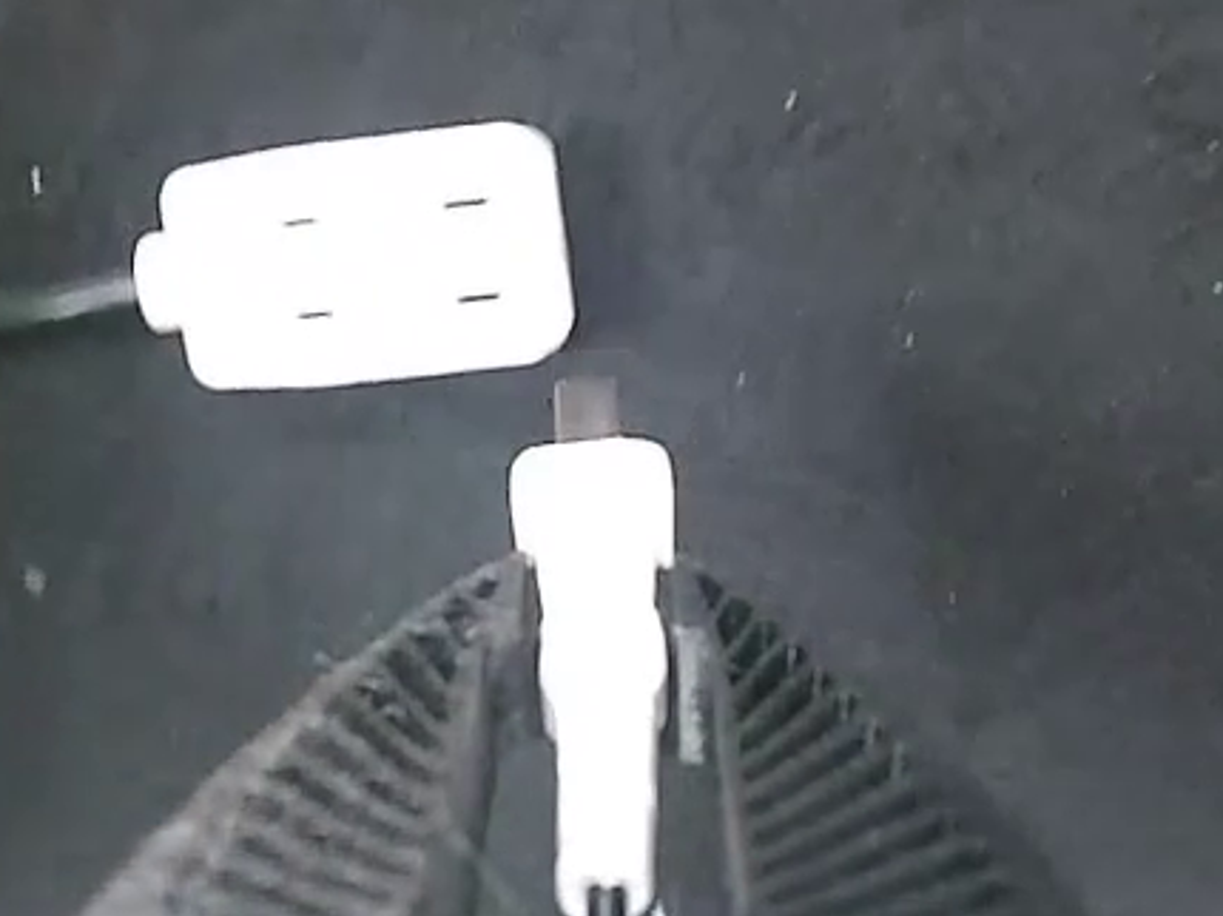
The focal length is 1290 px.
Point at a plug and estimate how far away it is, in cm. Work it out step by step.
Position in the image: (595, 510)
Edges: (591, 393), (591, 894)
Apparent size = 894 - 393 = 501 px
Physical size ≈ 4.8 cm
Distance from the camera = focal length * physical size / apparent size = 1290 * 4.8 / 501 = 12.4 cm
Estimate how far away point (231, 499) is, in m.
0.19
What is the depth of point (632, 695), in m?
0.12
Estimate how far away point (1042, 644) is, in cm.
19.1
